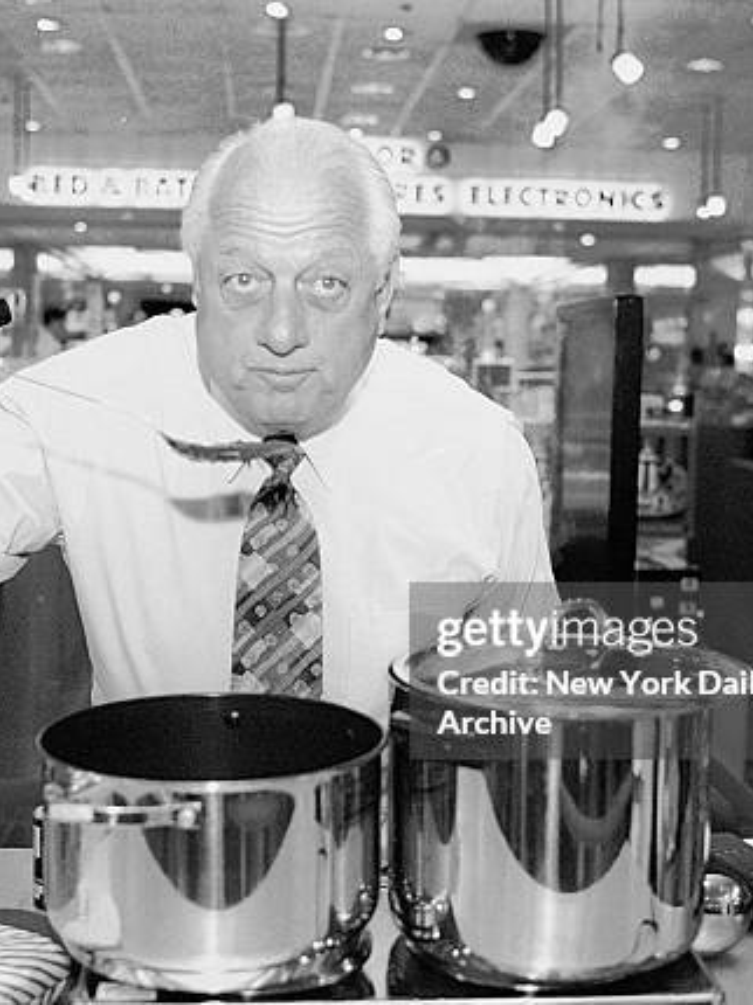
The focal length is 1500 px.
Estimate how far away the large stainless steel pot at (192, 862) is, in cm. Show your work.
Endpoints: (39, 845), (380, 845)
True size ≈ 19.5 cm
Size in pixels = 380 - 39 = 341 px
Distance from the camera = focal length · true size / size in pixels = 1500 · 19.5 / 341 = 85.8 cm
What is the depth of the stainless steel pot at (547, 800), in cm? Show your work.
Endpoints: (543, 651), (543, 990)
True size ≈ 20.4 cm
Size in pixels = 990 - 651 = 339 px
Distance from the camera = focal length · true size / size in pixels = 1500 · 20.4 / 339 = 90.3 cm
